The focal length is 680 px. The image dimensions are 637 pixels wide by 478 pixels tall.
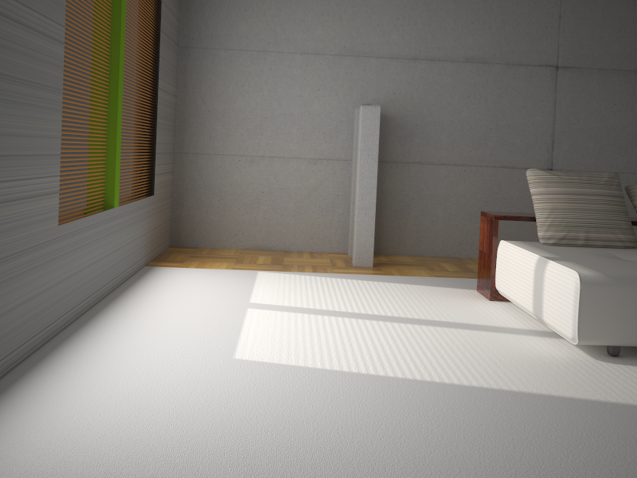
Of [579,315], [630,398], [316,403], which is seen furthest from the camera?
[579,315]

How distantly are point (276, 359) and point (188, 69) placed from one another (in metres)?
4.79

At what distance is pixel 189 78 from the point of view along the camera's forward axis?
25.4ft

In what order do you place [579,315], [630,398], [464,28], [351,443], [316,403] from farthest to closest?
1. [464,28]
2. [579,315]
3. [630,398]
4. [316,403]
5. [351,443]

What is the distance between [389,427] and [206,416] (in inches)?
31.1

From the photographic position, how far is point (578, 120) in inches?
313

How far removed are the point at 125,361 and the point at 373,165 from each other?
12.7ft

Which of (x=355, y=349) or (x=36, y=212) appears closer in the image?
(x=36, y=212)

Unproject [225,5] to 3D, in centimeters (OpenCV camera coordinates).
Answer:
(-108, -269, 763)

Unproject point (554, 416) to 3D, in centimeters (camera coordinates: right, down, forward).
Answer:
(109, 82, 323)

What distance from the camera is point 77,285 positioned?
450 centimetres

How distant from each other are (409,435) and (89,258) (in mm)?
2735

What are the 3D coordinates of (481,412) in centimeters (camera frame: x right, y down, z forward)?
(75, 80, 324)

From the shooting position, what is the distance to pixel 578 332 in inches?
162

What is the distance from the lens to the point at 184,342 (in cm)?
413

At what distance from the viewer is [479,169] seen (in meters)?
7.99

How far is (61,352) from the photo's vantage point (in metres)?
3.85

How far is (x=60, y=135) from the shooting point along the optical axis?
3955 mm

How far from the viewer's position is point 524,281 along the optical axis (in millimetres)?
4963

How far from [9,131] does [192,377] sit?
59.3 inches

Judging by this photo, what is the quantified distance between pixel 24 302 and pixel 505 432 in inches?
97.0

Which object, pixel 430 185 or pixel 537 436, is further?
pixel 430 185

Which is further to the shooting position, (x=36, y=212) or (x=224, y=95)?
(x=224, y=95)
